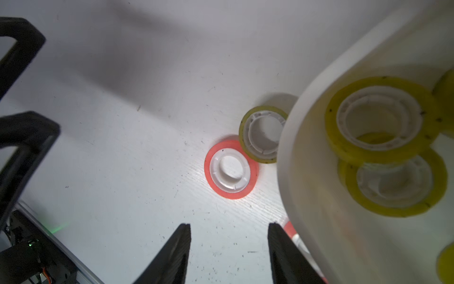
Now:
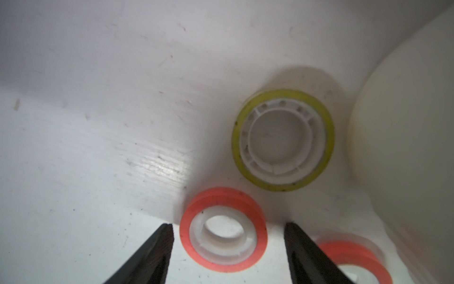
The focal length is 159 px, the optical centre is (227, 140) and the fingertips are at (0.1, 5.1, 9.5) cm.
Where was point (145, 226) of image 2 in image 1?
[188, 185]
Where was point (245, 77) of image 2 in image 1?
[251, 98]
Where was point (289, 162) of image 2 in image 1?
[273, 149]
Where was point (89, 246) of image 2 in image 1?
[156, 194]
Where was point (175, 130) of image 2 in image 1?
[212, 126]
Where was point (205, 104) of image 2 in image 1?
[229, 112]
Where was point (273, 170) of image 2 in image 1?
[263, 152]
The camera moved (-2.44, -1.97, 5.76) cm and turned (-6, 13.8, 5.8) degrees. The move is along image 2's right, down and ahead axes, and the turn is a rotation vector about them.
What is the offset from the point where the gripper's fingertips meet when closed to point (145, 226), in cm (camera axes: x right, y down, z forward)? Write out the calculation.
Same point in image 1: (188, 185)
Lens distortion: small
Without the rotation = (188, 185) rotated by (6, -13.8, -5.8) degrees = (150, 177)
Disparity in y = 177 − 226 = -49 px
Pixels from centre = 177 − 140 = 37 px
Depth = (focal length × move down − pixels from centre × move ahead) / disparity = (159 × (-1.97) − 37 × 5.76) / (-49) = (-313.23 − 213.12) / (-49) = -526.35 / (-49) = 10.7 cm
Right of the camera ≈ -5.5 cm
Down from the camera ≈ 5.4 cm
Offset = (right, down, depth) − fingertips = (-5.5, 5.4, 10.7) − (0.1, 5.1, 9.5) = (-5.6, 0.3, 1.2) cm
Is that point where the fingertips would close? no
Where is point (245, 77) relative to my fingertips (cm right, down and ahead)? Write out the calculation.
Same point in image 1: (251, 98)
Lens distortion: small
Without the rotation = (251, 98) rotated by (6, -13.8, -5.8) degrees = (207, 79)
Disparity in x = 207 − 245 = -38 px
Pixels from centre = 207 − 227 = -20 px
Depth = (focal length × move right − pixels from centre × move ahead) / disparity = (159 × (-2.44) − (-20) × 5.76) / (-38) = (-387.96 − (-115.2)) / (-38) = -272.76 / (-38) = 7.2 cm
Right of the camera ≈ 0.8 cm
Down from the camera ≈ -2.6 cm
Offset = (right, down, depth) − fingertips = (0.8, -2.6, 7.2) − (0.1, 5.1, 9.5) = (0.7, -7.7, -2.3) cm
Is that point where the fingertips would close? no
